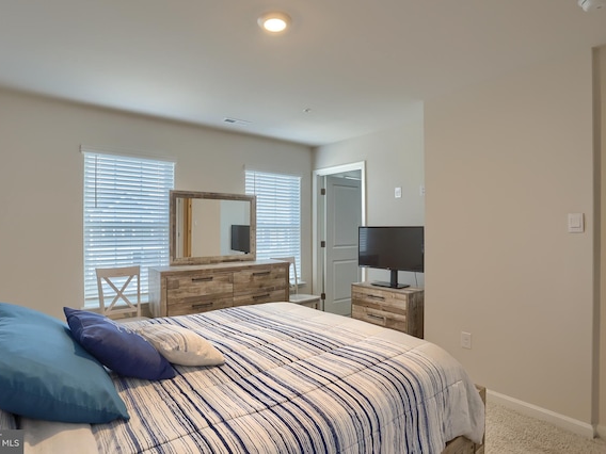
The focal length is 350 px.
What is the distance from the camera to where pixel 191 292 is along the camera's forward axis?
3.53m

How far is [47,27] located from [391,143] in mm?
3392

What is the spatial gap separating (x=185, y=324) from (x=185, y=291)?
1426 mm

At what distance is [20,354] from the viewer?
39.8 inches

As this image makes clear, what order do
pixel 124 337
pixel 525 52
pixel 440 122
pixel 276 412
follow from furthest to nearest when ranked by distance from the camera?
1. pixel 440 122
2. pixel 525 52
3. pixel 124 337
4. pixel 276 412

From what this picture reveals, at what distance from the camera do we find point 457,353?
10.1ft

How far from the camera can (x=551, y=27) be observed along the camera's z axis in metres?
2.13

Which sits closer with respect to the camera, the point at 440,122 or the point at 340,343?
the point at 340,343

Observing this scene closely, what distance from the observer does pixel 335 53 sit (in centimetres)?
241

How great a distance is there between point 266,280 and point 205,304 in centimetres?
78

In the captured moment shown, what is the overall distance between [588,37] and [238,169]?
3469 millimetres

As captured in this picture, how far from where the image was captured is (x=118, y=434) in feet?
3.30

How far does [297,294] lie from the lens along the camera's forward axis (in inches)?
191

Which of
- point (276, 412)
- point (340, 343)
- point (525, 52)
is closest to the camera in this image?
point (276, 412)

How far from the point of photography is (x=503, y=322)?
2.79 metres

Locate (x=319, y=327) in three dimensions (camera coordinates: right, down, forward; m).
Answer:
(0.10, 0.60, 2.07)

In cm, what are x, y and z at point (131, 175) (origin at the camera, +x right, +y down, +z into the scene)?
(-186, -56, 371)

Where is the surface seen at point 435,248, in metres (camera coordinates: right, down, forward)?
(1.21, 0.20, 3.22)

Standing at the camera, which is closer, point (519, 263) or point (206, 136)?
point (519, 263)

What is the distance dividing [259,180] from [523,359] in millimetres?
3445

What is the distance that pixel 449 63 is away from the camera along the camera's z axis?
258cm

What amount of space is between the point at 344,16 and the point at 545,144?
68.4 inches

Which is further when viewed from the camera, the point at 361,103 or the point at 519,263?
the point at 361,103
